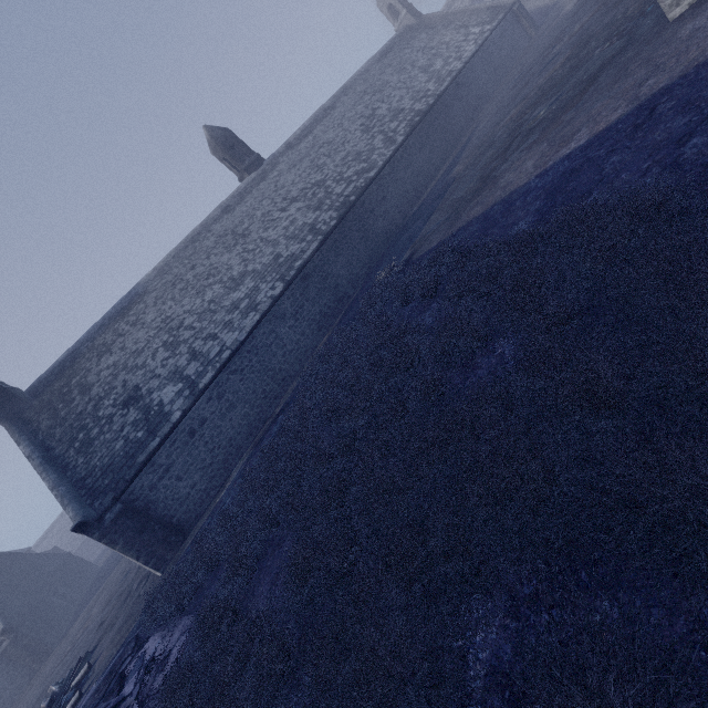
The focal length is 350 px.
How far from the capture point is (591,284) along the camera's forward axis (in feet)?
12.6

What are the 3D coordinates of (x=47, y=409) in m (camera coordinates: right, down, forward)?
(-13.52, 2.46, 15.59)

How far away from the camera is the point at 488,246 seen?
6.57 meters

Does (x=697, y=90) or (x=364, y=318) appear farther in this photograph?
(x=364, y=318)

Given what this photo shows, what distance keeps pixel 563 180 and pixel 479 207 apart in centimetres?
346

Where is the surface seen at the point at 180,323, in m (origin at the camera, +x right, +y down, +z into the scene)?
(-8.09, -1.42, 16.55)

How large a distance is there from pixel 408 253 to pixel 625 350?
11.3 meters

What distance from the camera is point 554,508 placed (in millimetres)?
2703

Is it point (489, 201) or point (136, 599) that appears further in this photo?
point (136, 599)

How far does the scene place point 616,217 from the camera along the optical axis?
393 centimetres

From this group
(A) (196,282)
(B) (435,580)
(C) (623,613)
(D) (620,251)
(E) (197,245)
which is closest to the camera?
(C) (623,613)

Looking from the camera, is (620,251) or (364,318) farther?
(364,318)

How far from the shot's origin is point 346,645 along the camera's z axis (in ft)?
10.6

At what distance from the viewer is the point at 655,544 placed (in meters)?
2.03

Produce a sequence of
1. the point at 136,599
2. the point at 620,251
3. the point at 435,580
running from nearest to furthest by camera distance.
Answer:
the point at 435,580, the point at 620,251, the point at 136,599

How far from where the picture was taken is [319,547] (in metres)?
4.44

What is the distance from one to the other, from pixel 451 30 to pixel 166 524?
38.5 m

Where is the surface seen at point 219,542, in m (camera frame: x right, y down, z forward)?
(-3.19, 4.48, 8.41)

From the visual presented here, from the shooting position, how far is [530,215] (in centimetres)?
695

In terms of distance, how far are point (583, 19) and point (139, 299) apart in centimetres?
2495

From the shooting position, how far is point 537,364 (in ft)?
11.6

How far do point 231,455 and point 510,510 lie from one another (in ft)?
43.5

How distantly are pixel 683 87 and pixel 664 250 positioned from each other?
4397 millimetres
